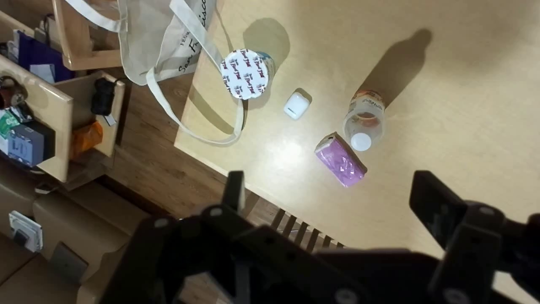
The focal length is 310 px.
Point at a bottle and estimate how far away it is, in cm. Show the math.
Position in the image: (364, 118)
Opposite edges: (344, 119), (383, 121)
Span in pixels = √((383 − 344)² + (121 − 119)²) = 39 px
Actual span ≈ 5.9 cm
Depth = focal length × actual span / span in pixels = 310 × 5.9 / 39 = 46.9 cm
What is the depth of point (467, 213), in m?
0.117
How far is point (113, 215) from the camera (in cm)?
181.3
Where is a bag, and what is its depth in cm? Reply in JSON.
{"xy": [169, 47], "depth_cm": 69.2}
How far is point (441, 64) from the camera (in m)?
0.561
